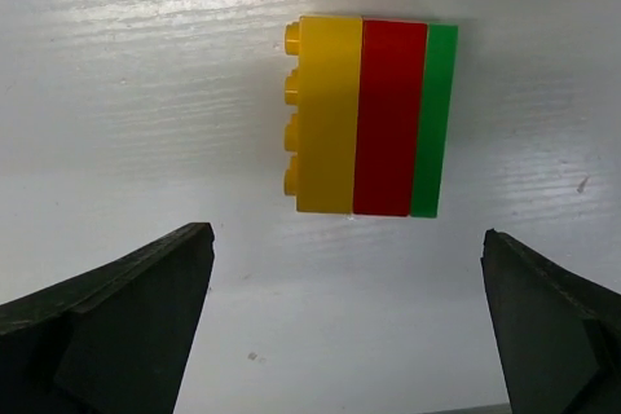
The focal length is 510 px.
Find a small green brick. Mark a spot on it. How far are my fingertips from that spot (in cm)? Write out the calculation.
Where the fingertips would meet: pixel (344, 240), depth: about 14.9 cm
Small green brick: pixel (440, 52), depth: about 15.5 cm
Ahead = object depth - fingertip depth = 15.5 - 14.9 = 0.6 cm
Right of the fingertips: about 2.9 cm
Down from the fingertips: about -5.7 cm
Total distance = sqrt(ahead^2 + right^2 + down^2) = sqrt(0.6^2 + 2.9^2 + (-5.7)^2) = 6.4 cm
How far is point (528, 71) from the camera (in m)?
0.188
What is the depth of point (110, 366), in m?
0.093
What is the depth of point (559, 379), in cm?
9.1
